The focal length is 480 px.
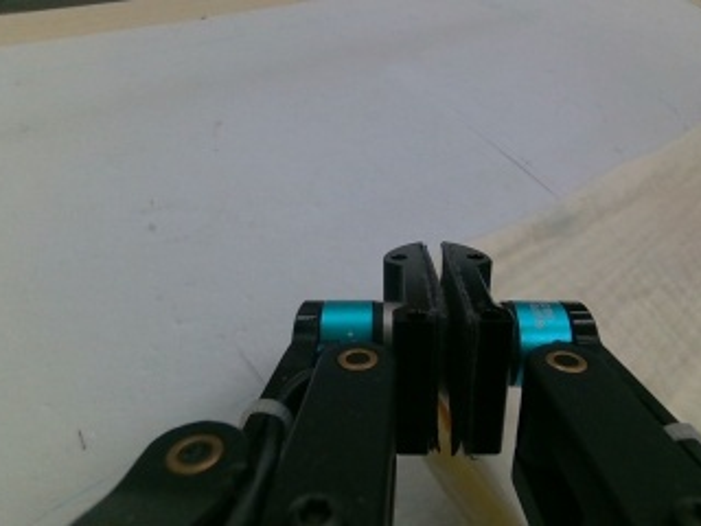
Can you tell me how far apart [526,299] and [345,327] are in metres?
0.102

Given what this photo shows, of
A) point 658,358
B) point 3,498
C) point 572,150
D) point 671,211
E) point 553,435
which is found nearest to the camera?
point 553,435

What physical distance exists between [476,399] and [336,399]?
0.027 meters

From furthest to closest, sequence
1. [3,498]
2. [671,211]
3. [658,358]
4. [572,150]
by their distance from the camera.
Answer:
[572,150] > [671,211] > [658,358] > [3,498]

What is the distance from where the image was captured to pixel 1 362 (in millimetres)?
132

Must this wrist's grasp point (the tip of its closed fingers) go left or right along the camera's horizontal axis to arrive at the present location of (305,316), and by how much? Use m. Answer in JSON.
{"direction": "left", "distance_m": 0.026}

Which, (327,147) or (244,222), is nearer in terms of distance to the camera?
(244,222)

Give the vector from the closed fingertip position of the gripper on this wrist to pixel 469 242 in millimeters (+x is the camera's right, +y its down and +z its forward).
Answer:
(27, -15, 66)

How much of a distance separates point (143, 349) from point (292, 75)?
0.157 meters

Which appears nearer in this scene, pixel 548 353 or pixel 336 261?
pixel 548 353

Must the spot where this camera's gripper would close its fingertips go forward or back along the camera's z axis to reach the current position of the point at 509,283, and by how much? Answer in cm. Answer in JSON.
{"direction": "forward", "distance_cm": 5.5}

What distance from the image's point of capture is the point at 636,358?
0.152 metres

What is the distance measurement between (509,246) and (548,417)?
0.123 meters

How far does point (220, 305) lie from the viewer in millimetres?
150

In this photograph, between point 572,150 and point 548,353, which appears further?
point 572,150

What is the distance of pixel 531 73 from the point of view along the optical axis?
271 millimetres

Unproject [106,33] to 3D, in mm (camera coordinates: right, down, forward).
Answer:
(-120, -113, 243)

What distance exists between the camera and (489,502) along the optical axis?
0.321 ft

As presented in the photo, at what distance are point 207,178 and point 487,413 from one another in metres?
0.144

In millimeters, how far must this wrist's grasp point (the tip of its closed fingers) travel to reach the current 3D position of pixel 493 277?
65

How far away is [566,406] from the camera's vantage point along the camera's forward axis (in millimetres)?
60

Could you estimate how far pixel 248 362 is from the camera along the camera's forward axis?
5.47 inches

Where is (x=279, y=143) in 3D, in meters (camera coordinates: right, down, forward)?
(-0.030, -0.050, 0.203)

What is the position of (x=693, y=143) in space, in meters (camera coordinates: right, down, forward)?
(0.187, -0.065, 0.244)

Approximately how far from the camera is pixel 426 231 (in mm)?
180

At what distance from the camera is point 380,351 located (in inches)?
2.87

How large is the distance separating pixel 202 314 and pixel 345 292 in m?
0.044
